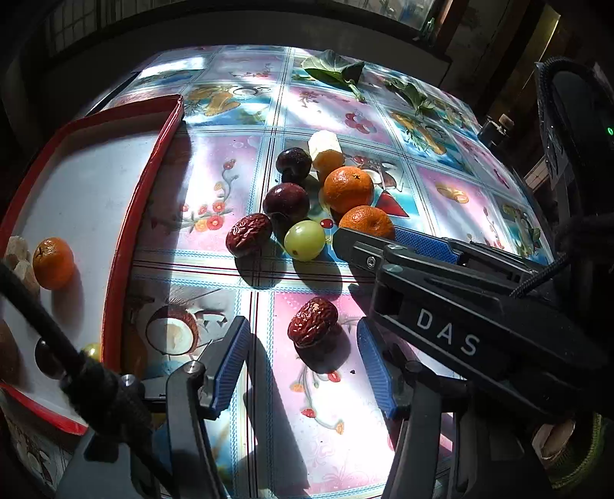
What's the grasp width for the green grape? Maybe 2.5cm.
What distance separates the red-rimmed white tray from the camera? Around 13.4cm.
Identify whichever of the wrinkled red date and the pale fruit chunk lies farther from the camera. The pale fruit chunk is further.
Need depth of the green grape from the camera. Roughly 13.5cm from the viewpoint.
